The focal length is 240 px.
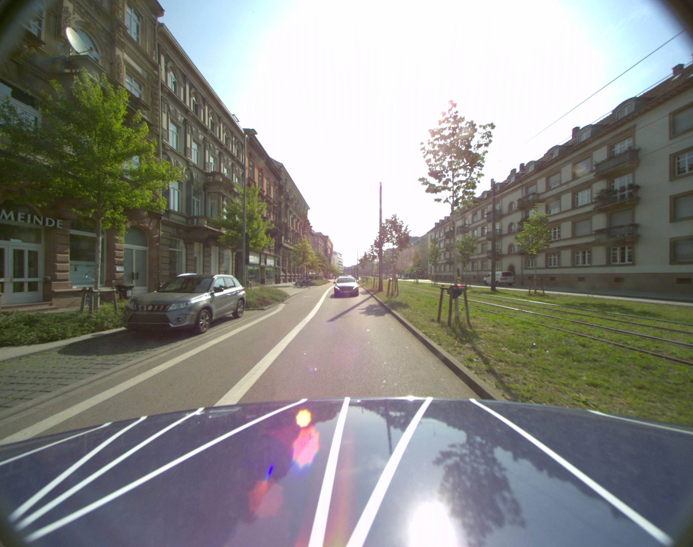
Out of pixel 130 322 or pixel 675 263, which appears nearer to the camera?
pixel 130 322

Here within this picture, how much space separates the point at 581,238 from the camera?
25568 millimetres

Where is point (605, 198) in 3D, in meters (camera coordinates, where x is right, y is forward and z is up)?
(24.38, 23.05, 7.38)

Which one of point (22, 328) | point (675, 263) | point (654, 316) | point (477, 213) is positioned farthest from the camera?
point (477, 213)

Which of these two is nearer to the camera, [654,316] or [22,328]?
[22,328]

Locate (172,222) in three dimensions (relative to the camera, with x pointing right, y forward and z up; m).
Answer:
(-11.27, 15.67, 3.48)

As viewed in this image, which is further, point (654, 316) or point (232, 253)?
point (232, 253)

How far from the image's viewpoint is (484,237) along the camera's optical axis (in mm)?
44453

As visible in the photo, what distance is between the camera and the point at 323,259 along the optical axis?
2188 inches

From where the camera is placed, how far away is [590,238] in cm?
2465

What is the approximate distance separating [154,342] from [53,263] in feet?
24.6

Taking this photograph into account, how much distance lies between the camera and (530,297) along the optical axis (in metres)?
16.6

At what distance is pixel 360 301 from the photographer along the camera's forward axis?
15322 mm

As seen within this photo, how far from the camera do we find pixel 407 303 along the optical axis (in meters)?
13.1

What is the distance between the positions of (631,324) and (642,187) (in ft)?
69.7

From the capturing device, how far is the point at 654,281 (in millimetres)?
19288

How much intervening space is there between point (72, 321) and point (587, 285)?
3666cm

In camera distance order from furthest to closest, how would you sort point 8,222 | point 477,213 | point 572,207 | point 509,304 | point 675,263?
point 477,213 > point 572,207 > point 675,263 > point 509,304 > point 8,222

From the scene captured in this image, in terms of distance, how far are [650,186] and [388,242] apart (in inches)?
884

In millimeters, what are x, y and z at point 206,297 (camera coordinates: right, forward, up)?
(-4107, 7070, -611)

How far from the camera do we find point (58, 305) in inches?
377

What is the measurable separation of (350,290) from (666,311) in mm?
14822

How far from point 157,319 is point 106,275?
937 centimetres
